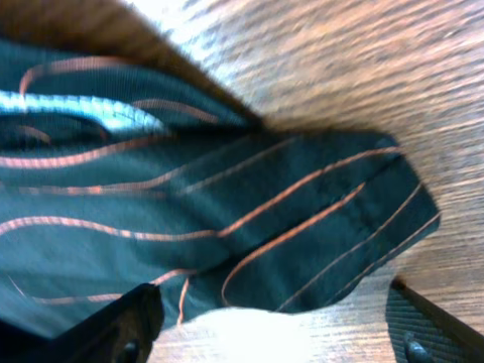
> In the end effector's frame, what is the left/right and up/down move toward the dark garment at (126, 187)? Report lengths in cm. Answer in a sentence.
It's 3.9 cm to the left and 3.4 cm up.
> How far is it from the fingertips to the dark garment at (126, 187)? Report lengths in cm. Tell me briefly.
About 5.2 cm straight-line.
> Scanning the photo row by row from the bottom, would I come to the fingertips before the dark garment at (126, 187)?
Yes.
